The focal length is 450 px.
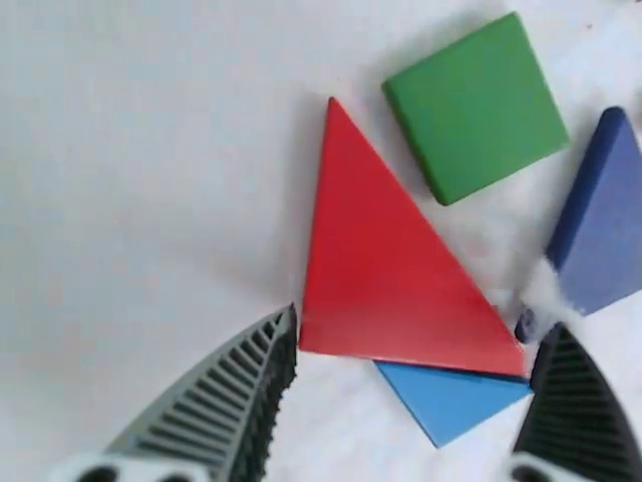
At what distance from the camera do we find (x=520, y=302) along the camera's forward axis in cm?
13.1

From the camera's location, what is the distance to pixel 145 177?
0.121 m

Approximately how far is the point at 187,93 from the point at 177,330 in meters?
0.065

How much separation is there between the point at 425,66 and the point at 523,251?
0.191 ft

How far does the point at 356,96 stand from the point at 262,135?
0.027 metres

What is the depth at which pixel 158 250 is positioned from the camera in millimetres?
125

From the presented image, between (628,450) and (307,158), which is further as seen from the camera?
(307,158)

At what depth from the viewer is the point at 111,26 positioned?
11.4cm

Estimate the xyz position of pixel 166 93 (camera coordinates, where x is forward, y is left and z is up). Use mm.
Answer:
(117, 40, 38)

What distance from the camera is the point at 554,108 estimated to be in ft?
0.365

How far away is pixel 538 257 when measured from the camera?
12.9 centimetres

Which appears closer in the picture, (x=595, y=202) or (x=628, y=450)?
(x=628, y=450)

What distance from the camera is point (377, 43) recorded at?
4.56 inches

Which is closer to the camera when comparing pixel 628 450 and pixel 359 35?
pixel 628 450

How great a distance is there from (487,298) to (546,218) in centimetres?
2.8

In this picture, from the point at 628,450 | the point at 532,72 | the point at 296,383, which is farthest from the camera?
the point at 296,383

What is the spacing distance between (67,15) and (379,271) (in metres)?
0.101

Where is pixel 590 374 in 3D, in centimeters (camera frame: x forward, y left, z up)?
(9.5, -5.6, -2.8)

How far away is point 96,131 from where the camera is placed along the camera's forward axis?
0.119m

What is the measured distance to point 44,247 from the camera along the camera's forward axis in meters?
0.125

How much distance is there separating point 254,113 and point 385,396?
90 millimetres

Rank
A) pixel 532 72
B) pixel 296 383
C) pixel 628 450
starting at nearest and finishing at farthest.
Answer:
1. pixel 628 450
2. pixel 532 72
3. pixel 296 383

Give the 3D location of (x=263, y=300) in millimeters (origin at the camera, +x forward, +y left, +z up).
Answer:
(129, 16, -17)
